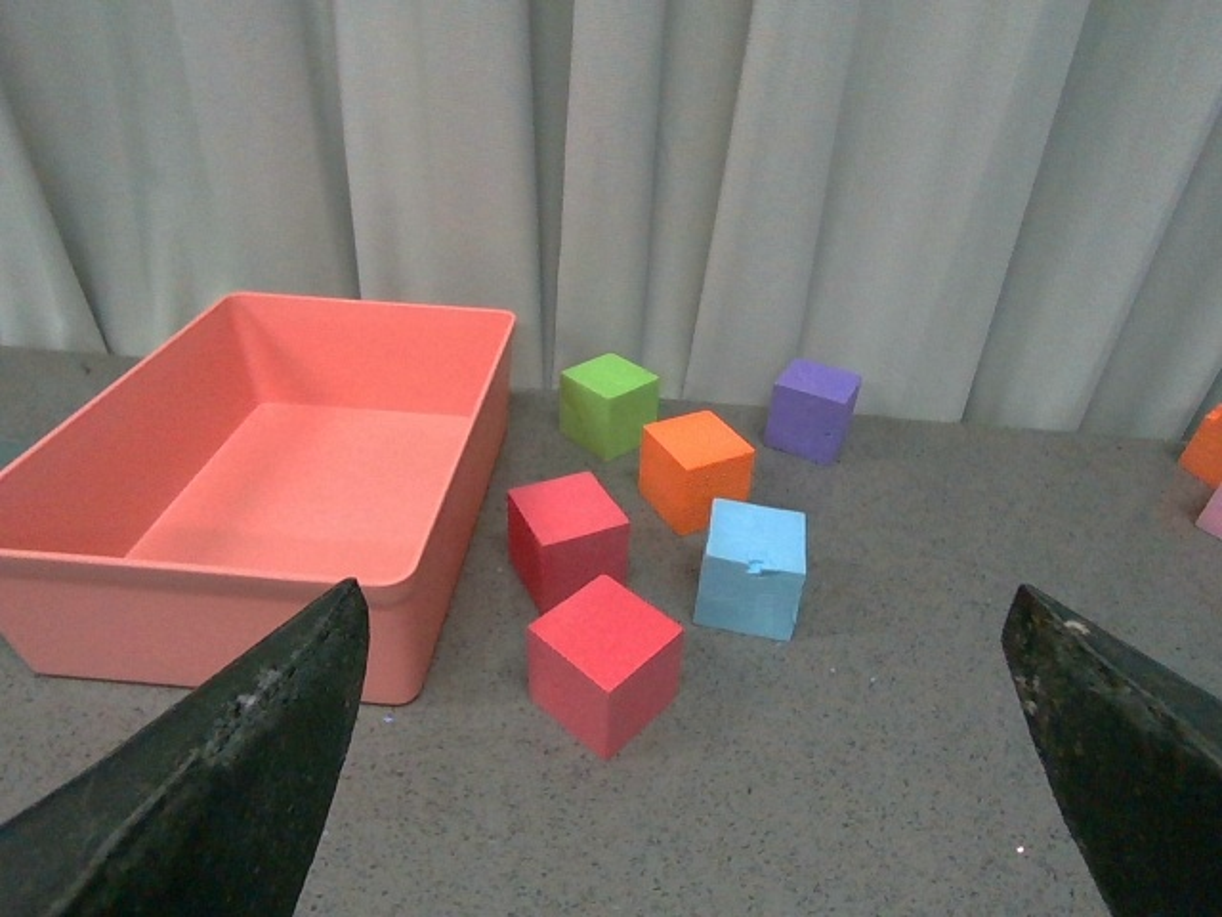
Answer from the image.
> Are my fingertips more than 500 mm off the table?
No.
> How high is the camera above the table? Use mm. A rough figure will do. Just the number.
345
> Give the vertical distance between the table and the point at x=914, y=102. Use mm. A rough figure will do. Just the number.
274
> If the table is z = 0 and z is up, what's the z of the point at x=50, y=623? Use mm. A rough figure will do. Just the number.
49
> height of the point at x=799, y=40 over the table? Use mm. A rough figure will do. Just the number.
311
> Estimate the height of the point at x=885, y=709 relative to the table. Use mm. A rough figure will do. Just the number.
0
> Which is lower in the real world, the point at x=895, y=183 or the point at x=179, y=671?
point at x=179, y=671
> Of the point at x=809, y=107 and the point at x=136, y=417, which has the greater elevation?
point at x=809, y=107
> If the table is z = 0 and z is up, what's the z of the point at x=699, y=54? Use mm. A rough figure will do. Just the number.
294
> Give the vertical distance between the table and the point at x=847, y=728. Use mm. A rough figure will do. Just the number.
0
